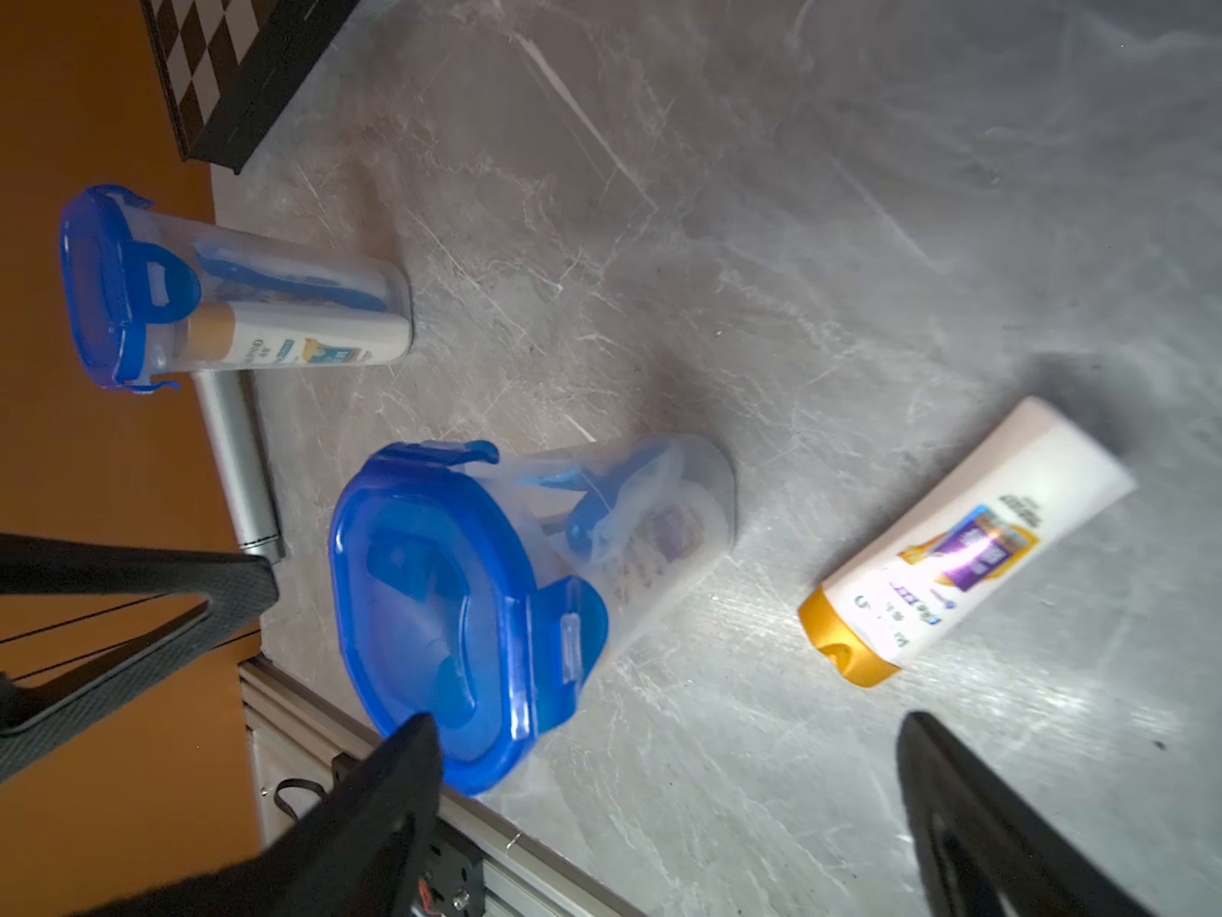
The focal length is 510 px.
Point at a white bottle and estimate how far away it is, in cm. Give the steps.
Pixel: (1038, 479)
Edge pixels: (816, 647), (1089, 436)
Size in pixels = sqrt((1089 - 816)**2 + (647 - 436)**2) = 345 px
Physical size ~ 11.8 cm
Depth = focal length * physical size / size in pixels = 510 * 11.8 / 345 = 17.4 cm
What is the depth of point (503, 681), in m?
0.12
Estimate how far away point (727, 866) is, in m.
0.28
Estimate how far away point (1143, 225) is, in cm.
16.5
